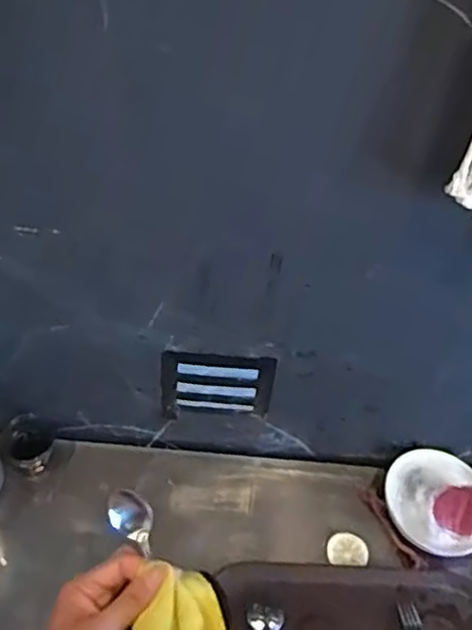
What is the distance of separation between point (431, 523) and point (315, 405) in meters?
0.218

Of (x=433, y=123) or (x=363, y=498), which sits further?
(x=363, y=498)

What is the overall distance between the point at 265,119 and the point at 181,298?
26.9 centimetres

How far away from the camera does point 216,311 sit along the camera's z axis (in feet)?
2.537

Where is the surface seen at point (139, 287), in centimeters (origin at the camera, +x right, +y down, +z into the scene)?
(-11.6, -3.4, 74.4)

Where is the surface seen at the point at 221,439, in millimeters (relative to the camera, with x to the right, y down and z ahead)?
(-24, 188, 1002)

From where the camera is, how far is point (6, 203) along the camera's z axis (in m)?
0.664

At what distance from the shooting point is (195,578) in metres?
0.508

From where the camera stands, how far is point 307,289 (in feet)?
2.451

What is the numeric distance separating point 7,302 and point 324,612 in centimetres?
58.0

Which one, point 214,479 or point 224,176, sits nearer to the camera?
point 224,176

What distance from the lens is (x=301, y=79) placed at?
0.531m

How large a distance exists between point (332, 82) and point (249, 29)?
8.6 cm

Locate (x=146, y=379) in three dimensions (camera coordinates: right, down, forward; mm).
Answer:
(-126, 87, 888)

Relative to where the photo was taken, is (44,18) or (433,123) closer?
(44,18)

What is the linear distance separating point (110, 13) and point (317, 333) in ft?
1.517

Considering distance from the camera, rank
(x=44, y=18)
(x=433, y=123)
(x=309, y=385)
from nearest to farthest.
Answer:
(x=44, y=18), (x=433, y=123), (x=309, y=385)

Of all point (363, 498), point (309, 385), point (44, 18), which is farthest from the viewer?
point (363, 498)

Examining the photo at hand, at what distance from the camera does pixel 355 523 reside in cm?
97.2

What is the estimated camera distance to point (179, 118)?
0.559 metres

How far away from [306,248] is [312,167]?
11.4cm

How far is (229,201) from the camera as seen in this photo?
0.635 metres

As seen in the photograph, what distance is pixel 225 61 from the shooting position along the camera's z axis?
1.697 feet
